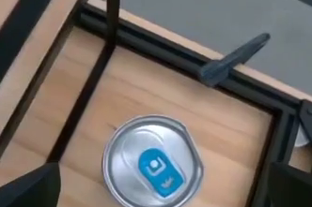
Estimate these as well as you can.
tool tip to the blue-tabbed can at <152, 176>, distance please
roughly 48 mm

